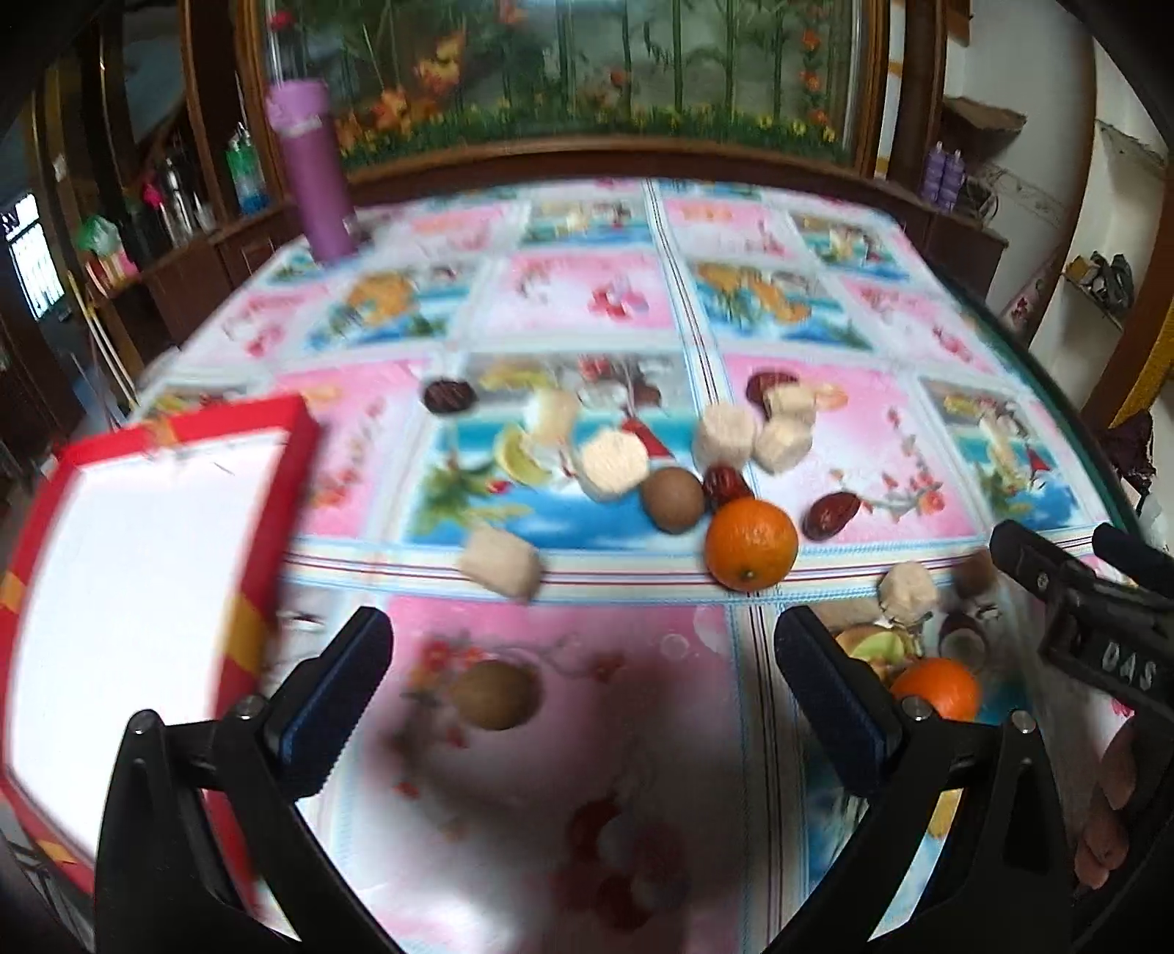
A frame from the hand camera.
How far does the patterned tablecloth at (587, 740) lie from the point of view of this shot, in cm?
12.2 centimetres

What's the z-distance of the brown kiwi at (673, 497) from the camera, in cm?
16.0 centimetres

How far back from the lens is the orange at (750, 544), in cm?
13.5 centimetres

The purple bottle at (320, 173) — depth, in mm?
321 millimetres

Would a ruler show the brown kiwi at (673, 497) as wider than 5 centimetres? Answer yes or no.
no

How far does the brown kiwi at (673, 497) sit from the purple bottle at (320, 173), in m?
0.469 metres

